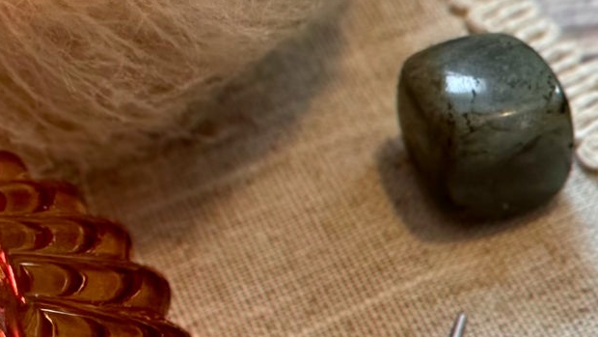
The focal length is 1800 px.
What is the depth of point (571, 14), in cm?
24.7
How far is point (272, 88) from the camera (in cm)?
24.1
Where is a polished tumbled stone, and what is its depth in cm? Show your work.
Location: (485, 125)
Endpoints: (432, 46), (540, 205)
Span in the image = sqrt((540 - 432)**2 + (205 - 46)**2) = 192 px
Physical span ~ 2.3 cm
Depth = focal length * physical span / span in the image = 1800 * 2.3 / 192 = 21.6 cm
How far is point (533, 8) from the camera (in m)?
0.247
